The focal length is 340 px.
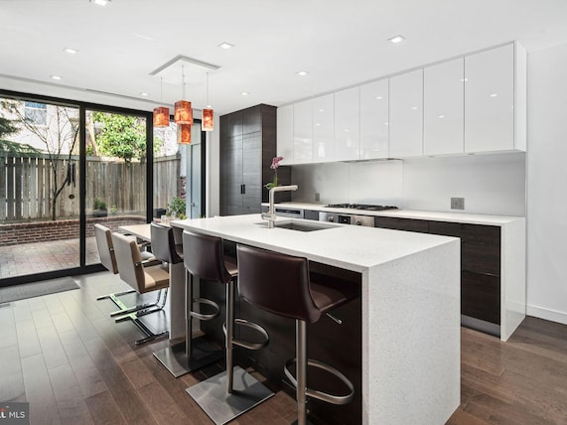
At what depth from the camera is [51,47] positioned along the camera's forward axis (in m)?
3.00

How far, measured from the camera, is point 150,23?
8.58 ft

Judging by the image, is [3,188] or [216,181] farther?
[216,181]

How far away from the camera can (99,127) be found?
15.9ft

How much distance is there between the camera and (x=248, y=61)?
3424mm

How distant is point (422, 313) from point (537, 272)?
7.74 feet

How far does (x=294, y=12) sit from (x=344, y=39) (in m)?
0.62

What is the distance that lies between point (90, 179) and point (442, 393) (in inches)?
192

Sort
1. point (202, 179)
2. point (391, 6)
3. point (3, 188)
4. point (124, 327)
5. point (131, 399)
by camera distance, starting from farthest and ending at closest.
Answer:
point (202, 179) → point (3, 188) → point (124, 327) → point (391, 6) → point (131, 399)

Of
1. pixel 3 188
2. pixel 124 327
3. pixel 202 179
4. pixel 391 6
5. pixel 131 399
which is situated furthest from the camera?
pixel 202 179

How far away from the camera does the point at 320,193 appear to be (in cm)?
529

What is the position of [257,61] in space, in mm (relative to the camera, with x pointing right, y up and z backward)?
(-263, 1535, -3431)

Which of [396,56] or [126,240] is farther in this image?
[396,56]

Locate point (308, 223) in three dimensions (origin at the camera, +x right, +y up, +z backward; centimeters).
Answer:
(19, -9, -265)

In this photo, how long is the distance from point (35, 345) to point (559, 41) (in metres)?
5.02

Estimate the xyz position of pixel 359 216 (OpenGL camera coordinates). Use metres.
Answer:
(0.88, -0.05, -3.94)

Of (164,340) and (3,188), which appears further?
(3,188)

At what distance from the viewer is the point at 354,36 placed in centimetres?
287

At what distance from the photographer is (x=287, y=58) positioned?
11.0 feet

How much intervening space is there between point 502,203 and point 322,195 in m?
2.44

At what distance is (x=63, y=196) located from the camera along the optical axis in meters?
4.59

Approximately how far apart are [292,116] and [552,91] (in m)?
3.07

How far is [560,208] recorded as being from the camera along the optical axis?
3.08m
